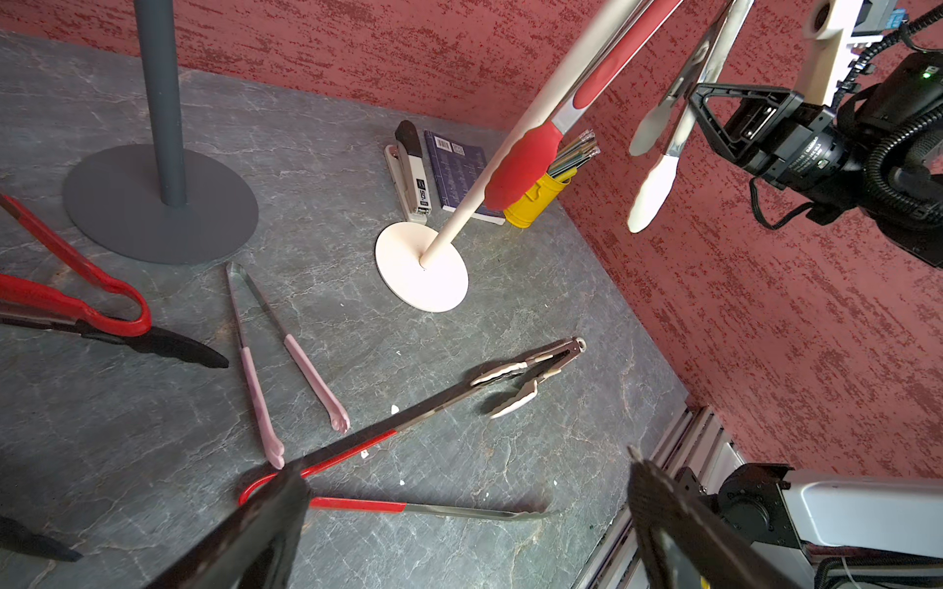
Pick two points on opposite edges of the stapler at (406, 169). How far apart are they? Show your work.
Actual size ≈ 14.5 cm
Endpoints: (398, 125), (416, 221)
Apparent size = √((416 - 398)² + (221 - 125)²) = 98 px
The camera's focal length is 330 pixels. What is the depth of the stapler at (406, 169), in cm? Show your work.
Distance = focal length · actual size / apparent size = 330 · 14.5 / 98 = 48.8 cm
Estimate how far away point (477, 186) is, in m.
0.362
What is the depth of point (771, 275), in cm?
59.7
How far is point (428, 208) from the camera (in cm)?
48.4
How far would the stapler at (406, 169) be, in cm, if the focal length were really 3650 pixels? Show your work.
Distance = focal length · actual size / apparent size = 3650 · 14.5 / 98 = 540.1 cm
